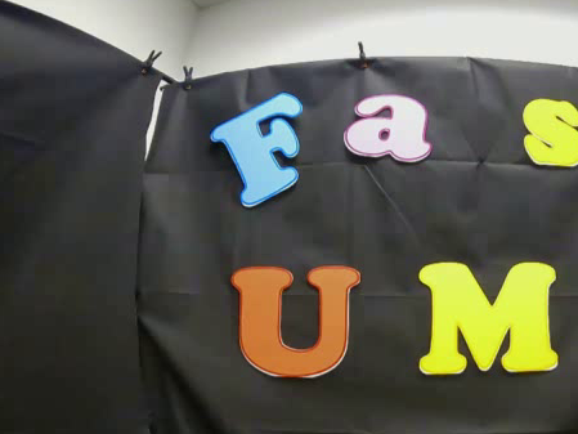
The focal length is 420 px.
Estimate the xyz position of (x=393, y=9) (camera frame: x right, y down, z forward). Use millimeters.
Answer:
(314, -869, 1274)

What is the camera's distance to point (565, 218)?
85.0 centimetres

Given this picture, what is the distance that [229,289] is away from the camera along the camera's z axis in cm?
101.2

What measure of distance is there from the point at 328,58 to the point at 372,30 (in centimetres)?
20.8

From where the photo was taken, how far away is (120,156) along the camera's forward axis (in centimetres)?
105.4

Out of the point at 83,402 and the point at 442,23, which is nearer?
the point at 83,402

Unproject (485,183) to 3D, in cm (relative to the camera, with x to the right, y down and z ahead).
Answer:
(46.9, -11.3, 92.4)

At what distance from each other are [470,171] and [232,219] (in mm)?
614

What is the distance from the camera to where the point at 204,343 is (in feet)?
3.187

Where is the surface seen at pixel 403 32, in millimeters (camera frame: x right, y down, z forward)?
(330, -714, 1204)

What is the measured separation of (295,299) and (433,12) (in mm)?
1190

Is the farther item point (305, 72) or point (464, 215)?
point (305, 72)

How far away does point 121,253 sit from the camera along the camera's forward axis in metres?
0.999

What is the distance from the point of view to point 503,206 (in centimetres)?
89.5

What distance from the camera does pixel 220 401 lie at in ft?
2.992

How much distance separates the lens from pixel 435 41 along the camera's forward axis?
3.797 ft

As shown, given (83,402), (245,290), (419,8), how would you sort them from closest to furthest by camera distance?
1. (83,402)
2. (245,290)
3. (419,8)

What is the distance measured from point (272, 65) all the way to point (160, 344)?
0.996 metres

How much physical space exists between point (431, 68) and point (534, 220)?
0.571m

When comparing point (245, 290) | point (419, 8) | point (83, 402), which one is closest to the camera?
point (83, 402)

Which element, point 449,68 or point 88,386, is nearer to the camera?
point 88,386

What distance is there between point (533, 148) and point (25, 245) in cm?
124.0

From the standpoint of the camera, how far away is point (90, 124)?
3.225 ft
